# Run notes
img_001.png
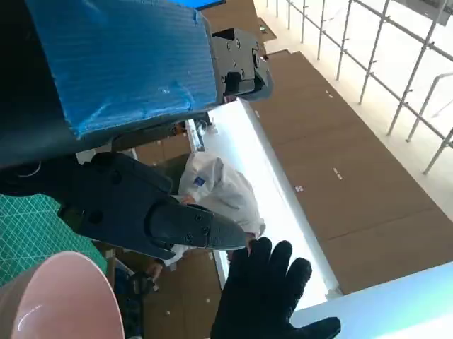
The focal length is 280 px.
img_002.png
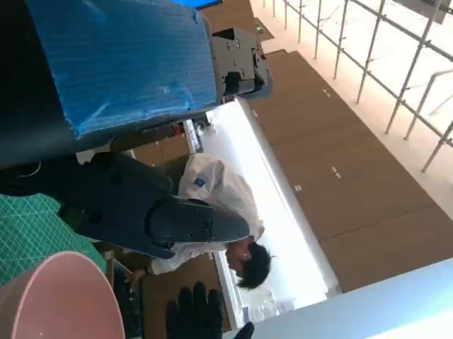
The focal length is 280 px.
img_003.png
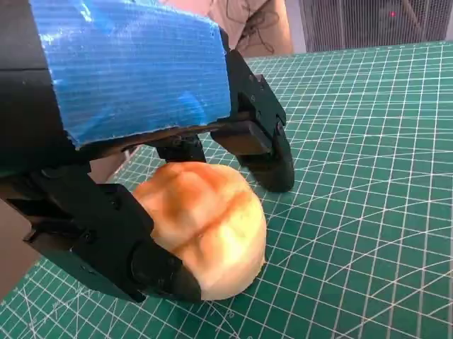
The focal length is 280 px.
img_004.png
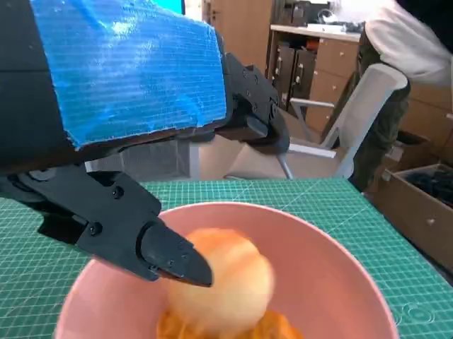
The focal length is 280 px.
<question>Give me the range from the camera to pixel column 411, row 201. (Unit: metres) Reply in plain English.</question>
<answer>It's roughly 1.34 meters from the lens.</answer>
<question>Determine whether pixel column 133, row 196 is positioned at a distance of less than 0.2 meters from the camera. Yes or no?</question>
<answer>yes</answer>
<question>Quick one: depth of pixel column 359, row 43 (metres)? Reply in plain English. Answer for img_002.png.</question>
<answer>It's roughly 3.16 meters from the lens.</answer>
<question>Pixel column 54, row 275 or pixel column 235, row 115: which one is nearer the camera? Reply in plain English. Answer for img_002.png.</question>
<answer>The nearer one is pixel column 54, row 275.</answer>
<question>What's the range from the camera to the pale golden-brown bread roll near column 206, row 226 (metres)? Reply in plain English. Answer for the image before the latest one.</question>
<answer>Estimated at 0.12 meters.</answer>
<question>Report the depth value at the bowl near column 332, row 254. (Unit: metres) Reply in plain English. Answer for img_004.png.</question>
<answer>Depth: 0.22 meters.</answer>
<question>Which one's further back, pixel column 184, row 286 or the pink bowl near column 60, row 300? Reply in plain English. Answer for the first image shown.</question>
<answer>pixel column 184, row 286</answer>
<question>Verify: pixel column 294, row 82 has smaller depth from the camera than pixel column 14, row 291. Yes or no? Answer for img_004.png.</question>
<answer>no</answer>
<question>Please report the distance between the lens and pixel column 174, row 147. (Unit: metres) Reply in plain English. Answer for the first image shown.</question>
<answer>Somewhere near 2.70 meters.</answer>
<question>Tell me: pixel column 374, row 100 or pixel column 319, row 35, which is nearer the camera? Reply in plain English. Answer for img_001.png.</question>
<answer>The closer one is pixel column 374, row 100.</answer>
